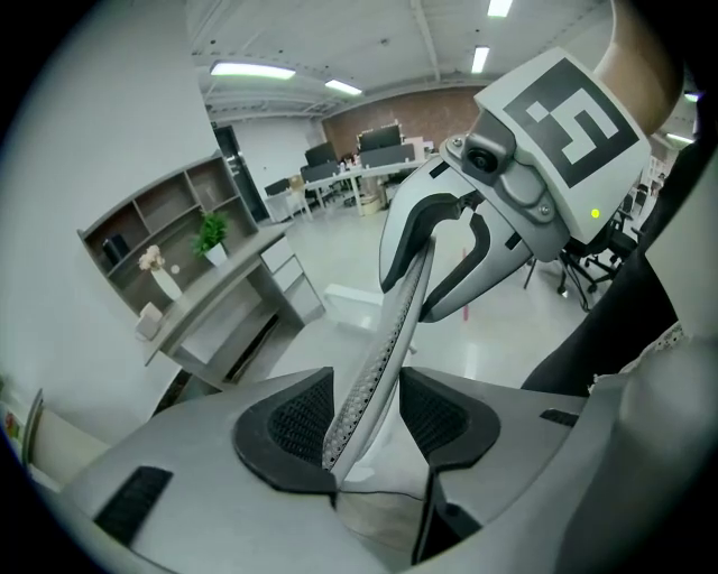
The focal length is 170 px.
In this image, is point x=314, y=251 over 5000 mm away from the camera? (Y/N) N
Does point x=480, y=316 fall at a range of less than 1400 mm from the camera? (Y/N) Y
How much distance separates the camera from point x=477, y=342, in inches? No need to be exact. 33
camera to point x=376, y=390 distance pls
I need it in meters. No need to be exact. 0.09
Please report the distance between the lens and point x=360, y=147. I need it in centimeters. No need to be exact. 213
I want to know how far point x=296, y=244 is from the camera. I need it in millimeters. 2637
